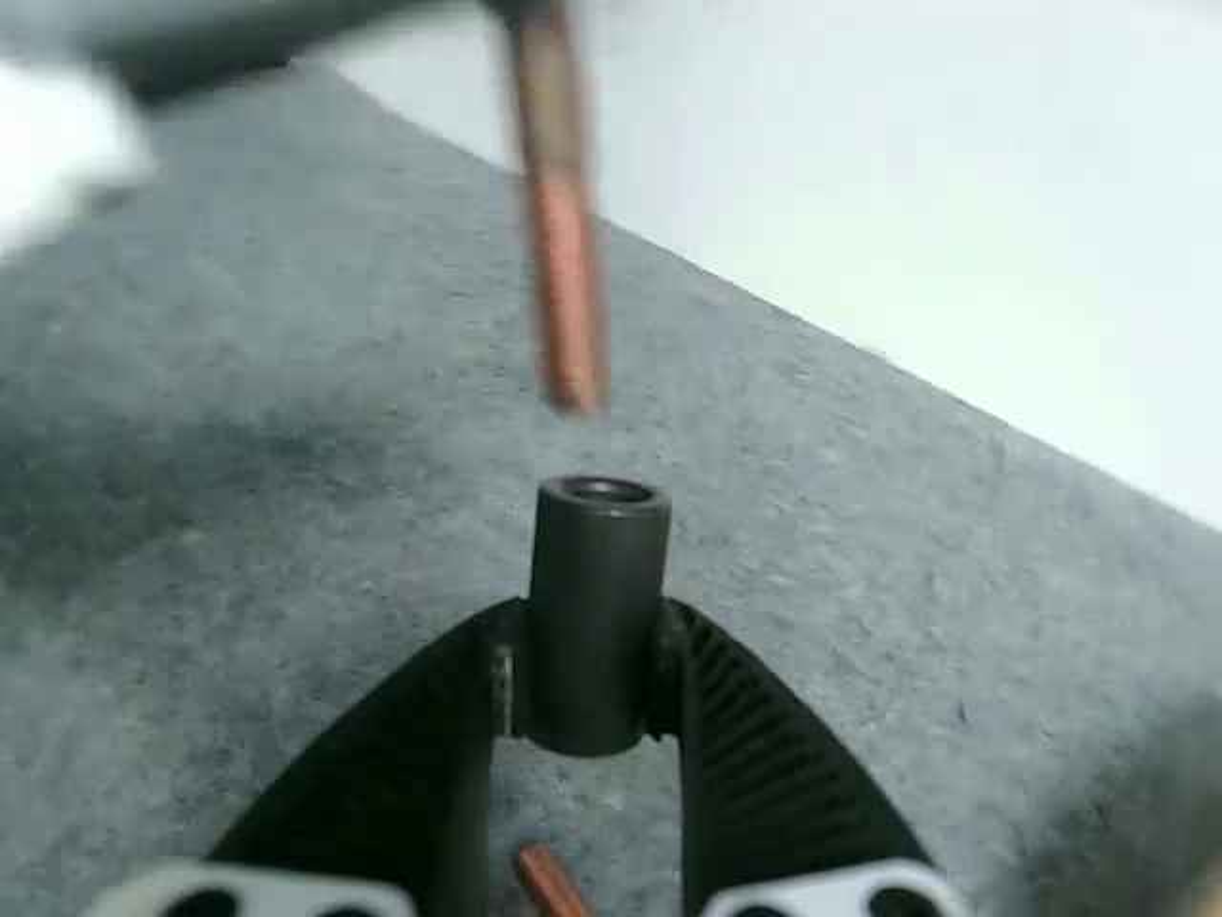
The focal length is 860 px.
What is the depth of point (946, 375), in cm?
46.2
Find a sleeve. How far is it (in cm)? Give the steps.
Position in the image: (596, 572)
Edges: (525, 608), (658, 624)
Size in pixels = √((658 − 525)² + (624 − 608)²) = 134 px
True size ≈ 1.9 cm
Depth = focal length × true size ÷ size in pixels = 860 × 1.9 ÷ 134 = 12.2 cm
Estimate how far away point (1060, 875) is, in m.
0.239
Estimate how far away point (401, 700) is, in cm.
10.0
